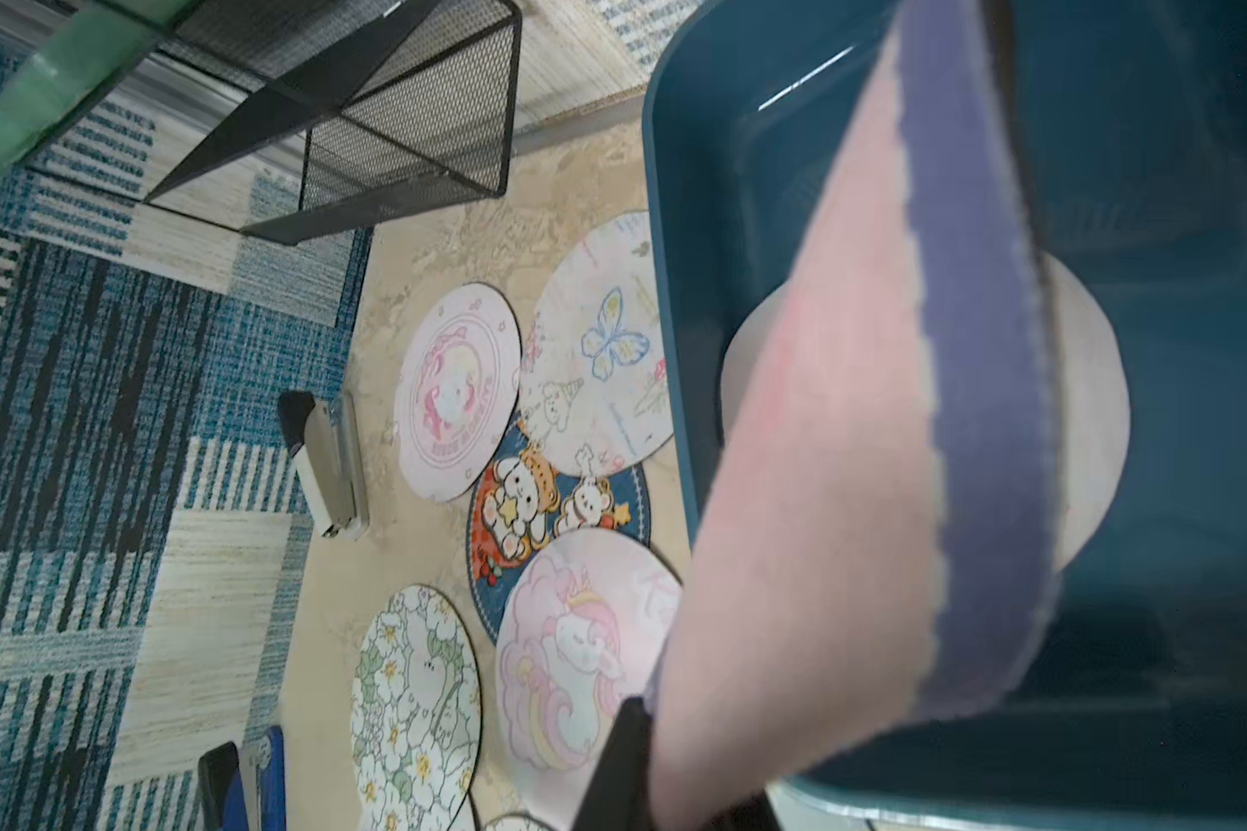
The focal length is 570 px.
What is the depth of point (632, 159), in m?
0.42
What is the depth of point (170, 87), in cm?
53.0
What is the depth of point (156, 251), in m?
0.56
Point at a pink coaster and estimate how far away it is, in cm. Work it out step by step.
Position in the image: (459, 368)
Opposite edges: (422, 495), (489, 286)
Size in pixels = √((489 − 422)² + (495 − 286)²) = 219 px
Real size ≈ 18.1 cm
Distance = focal length × real size / size in pixels = 570 × 18.1 / 219 = 47.1 cm
